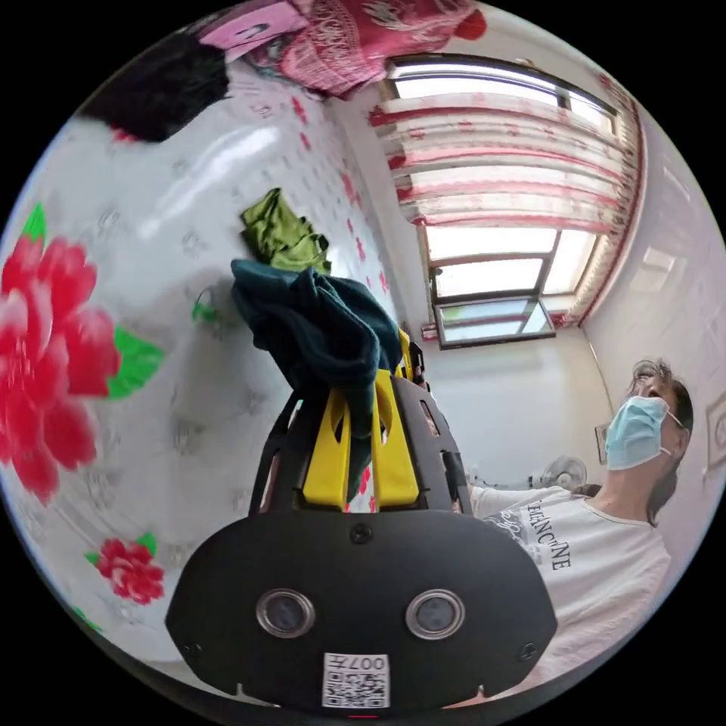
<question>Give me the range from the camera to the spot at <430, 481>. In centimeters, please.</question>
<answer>About 6.5 centimeters.</answer>
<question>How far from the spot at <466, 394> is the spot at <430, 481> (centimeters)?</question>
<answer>About 245.3 centimeters.</answer>
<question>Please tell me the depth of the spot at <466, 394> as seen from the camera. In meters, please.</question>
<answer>About 2.236 meters.</answer>
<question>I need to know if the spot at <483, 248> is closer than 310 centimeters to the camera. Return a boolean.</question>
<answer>True</answer>
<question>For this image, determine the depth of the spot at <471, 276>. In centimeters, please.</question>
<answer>About 211.2 centimeters.</answer>
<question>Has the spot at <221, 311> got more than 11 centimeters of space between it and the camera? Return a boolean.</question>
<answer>True</answer>
